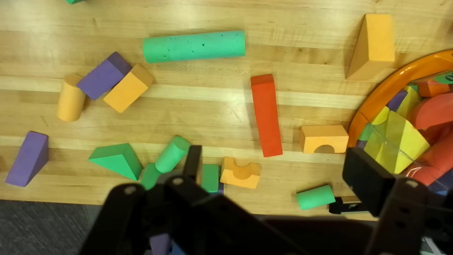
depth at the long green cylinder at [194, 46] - 38.3 cm
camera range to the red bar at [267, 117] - 43.9 cm
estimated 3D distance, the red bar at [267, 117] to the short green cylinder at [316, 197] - 25.4 cm
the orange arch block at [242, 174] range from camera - 52.3 cm
